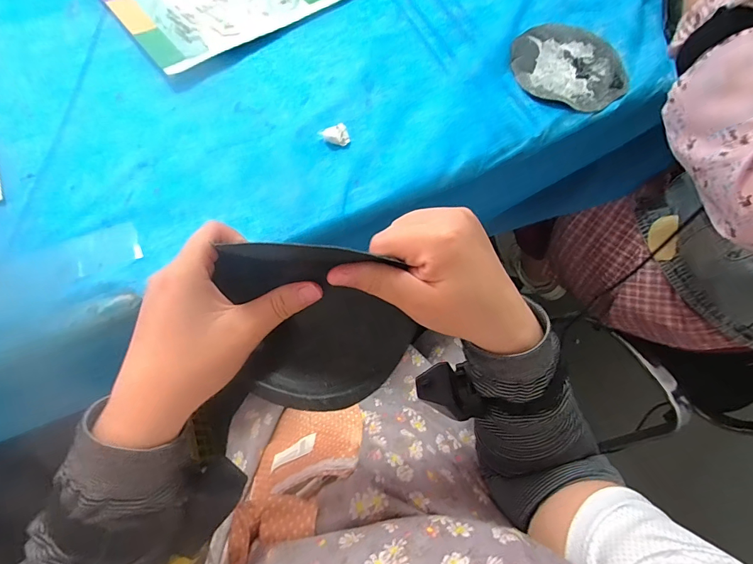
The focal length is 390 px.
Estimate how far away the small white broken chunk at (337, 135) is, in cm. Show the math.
Opposite edges: (324, 141), (348, 132)
Actual size ≈ 2.8 cm
Apparent size = √((348 - 324)² + (141 - 132)²) = 26 px
Depth = focal length · actual size / apparent size = 390 · 2.8 / 26 = 42.0 cm
